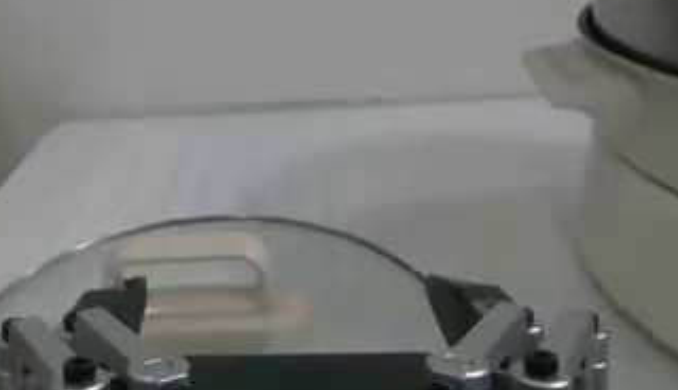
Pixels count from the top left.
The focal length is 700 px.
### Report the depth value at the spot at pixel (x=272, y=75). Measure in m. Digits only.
0.702

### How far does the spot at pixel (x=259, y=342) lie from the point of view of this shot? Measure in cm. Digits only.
36.2

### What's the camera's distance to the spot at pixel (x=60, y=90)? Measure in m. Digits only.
0.697

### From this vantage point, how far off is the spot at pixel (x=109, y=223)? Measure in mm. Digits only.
510

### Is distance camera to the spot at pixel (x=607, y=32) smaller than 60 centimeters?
Yes.

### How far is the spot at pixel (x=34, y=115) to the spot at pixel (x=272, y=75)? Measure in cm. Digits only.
26.0

